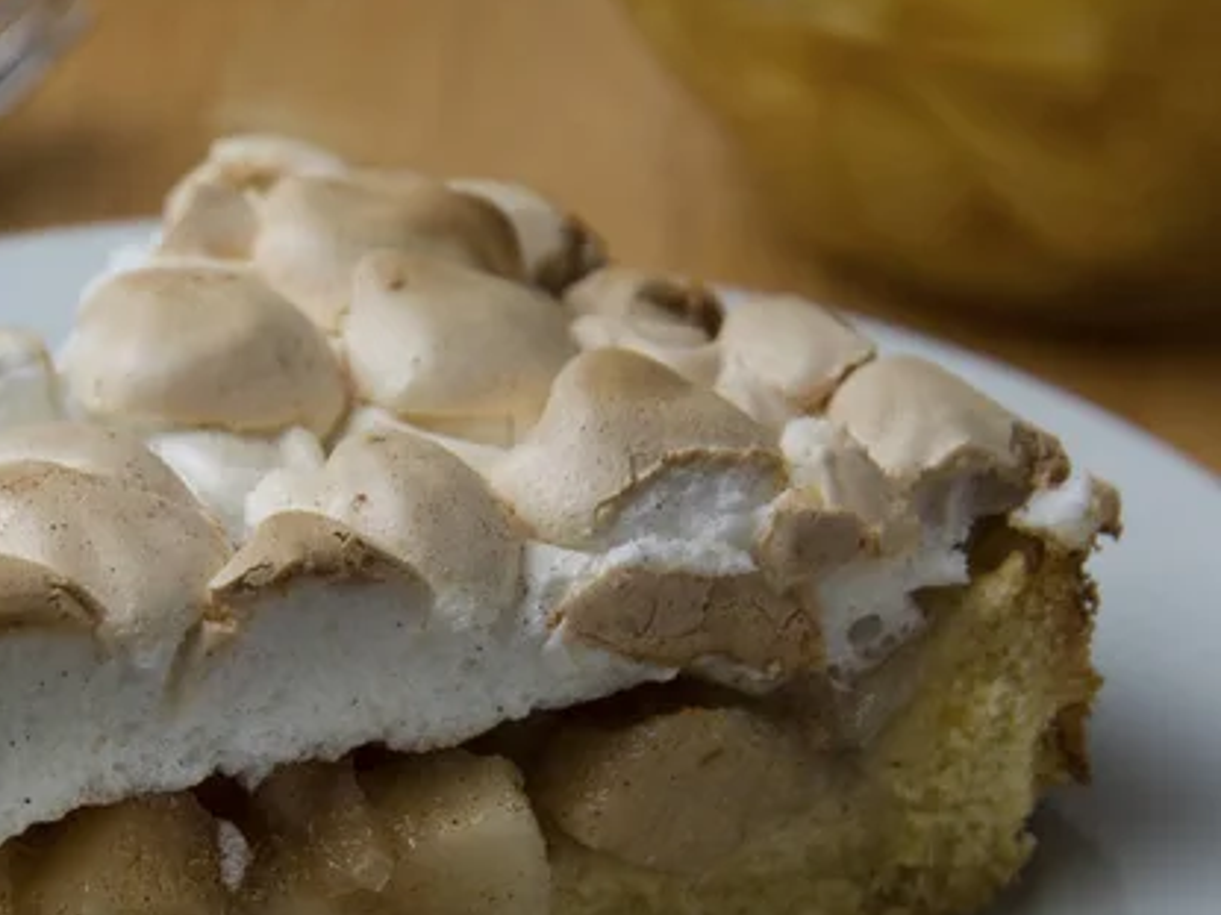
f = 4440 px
From the viewpoint of this photo, the browned meringue peak at (619, 442) is 35.8 centimeters away.
